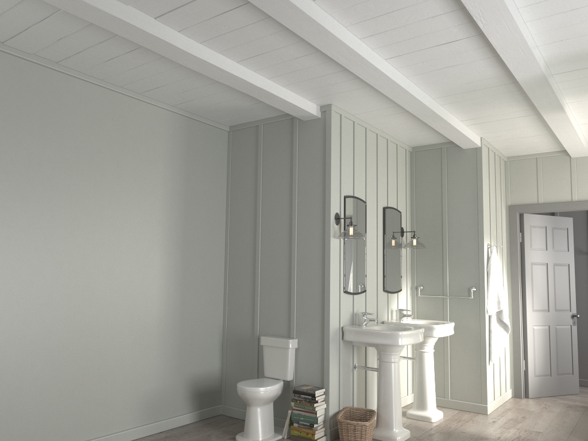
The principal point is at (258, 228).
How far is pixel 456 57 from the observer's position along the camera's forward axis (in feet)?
11.0

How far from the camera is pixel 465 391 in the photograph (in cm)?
513

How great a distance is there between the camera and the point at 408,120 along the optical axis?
4719 mm

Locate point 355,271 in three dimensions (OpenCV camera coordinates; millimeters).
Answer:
(859, 386, 4512)

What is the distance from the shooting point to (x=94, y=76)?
3.83m

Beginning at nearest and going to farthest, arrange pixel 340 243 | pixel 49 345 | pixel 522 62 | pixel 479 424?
pixel 522 62, pixel 49 345, pixel 340 243, pixel 479 424

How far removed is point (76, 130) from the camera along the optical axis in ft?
12.2

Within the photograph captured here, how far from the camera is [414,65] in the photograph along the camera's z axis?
3.50 meters

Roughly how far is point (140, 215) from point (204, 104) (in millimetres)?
1116

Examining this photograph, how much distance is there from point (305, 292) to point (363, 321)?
58cm

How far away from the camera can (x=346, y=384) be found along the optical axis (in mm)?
4340

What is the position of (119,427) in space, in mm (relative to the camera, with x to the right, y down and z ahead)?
(-1070, 1533, 3908)

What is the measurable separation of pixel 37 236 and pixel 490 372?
4451 mm

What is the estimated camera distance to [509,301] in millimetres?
5876

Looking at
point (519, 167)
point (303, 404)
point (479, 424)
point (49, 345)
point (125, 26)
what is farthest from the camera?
point (519, 167)

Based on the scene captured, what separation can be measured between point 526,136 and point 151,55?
389cm

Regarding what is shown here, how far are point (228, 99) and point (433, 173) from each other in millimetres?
2550

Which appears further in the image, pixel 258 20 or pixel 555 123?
pixel 555 123

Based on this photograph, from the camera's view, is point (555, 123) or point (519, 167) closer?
point (555, 123)

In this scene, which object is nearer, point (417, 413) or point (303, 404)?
point (303, 404)

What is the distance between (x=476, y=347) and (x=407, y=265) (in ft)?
3.46

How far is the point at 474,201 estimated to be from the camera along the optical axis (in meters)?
5.24

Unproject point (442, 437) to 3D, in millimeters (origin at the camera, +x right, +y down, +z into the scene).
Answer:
(1535, 1745, 4241)
